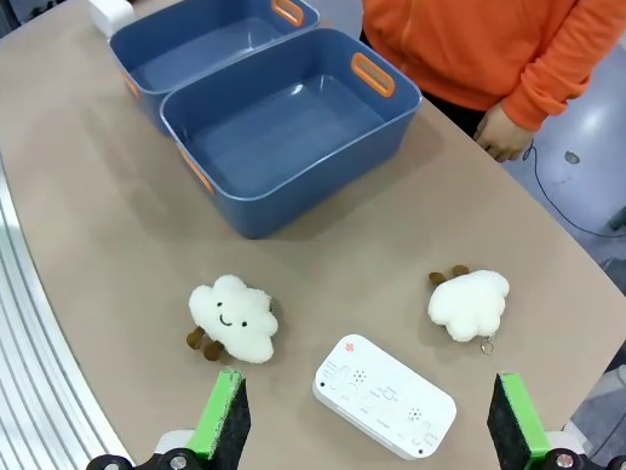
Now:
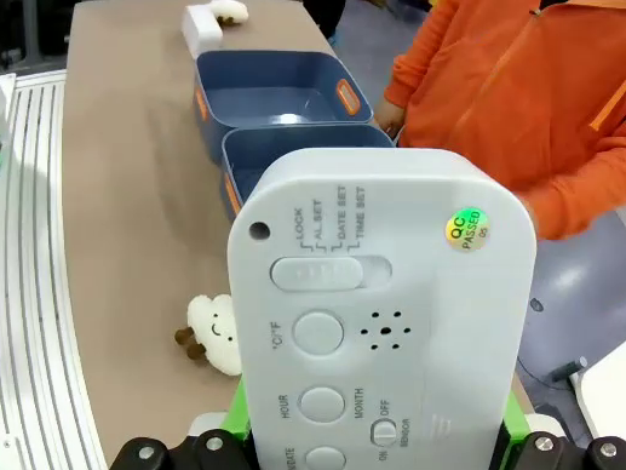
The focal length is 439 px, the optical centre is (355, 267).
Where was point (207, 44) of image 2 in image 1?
[119, 23]
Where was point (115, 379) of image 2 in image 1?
[142, 413]
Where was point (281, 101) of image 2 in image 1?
[217, 43]
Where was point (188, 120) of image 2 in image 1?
[127, 105]
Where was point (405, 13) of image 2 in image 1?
out of view
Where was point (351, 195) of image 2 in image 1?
moved
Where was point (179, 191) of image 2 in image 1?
[142, 183]
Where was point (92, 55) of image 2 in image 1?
[13, 90]
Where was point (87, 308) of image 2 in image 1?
[89, 348]
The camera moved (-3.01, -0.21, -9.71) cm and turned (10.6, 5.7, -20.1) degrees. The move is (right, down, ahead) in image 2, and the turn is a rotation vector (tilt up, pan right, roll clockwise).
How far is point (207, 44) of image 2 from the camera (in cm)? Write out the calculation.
Same point in image 1: (119, 23)
Lens distortion: too large to triangulate
Estimated depth ≈ 73.6 cm
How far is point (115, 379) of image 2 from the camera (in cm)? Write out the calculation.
Same point in image 1: (142, 413)
Lens distortion: too large to triangulate
Estimated depth ≈ 44.7 cm
